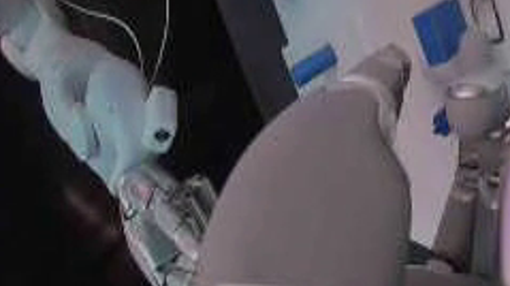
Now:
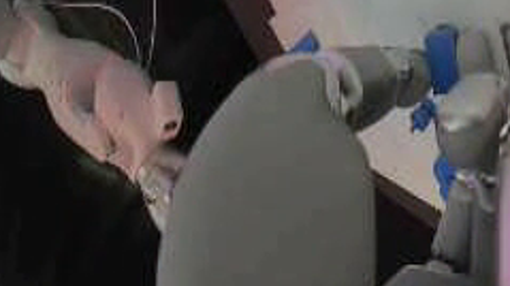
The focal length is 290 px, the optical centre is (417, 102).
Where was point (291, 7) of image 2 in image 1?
[307, 23]
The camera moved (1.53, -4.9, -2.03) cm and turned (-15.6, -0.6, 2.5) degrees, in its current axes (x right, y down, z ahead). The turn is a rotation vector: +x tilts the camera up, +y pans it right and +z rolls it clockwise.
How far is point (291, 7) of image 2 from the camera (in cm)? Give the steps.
Match in image 1: (307, 23)
Lens distortion: too large to triangulate
Estimated depth ~ 26.4 cm
